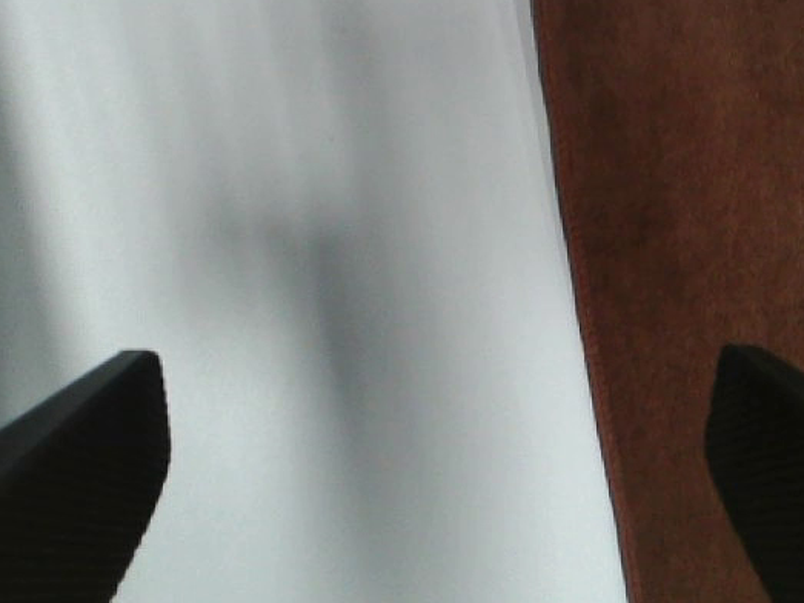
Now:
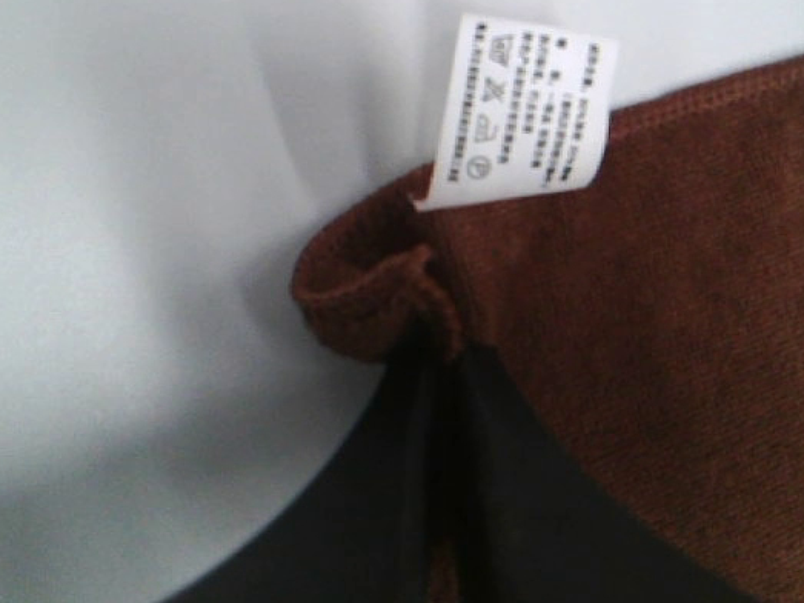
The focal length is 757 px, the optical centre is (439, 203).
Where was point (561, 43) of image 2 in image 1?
out of view
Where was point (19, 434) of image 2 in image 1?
out of view
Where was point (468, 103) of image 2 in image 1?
out of view
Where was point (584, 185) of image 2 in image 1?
out of view
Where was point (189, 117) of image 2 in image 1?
out of view
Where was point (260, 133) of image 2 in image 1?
out of view
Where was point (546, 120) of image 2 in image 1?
out of view
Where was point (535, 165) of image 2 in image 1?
out of view
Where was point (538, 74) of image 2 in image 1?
out of view
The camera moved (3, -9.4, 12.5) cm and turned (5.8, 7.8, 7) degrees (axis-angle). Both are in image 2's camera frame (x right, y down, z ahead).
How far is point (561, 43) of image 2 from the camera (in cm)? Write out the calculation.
In image 1: out of view, so can't triangulate
Depth by eye ≈ 11.2 cm
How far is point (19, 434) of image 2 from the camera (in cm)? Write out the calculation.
In image 1: out of view, so can't triangulate
Depth by eye ≈ 10.8 cm
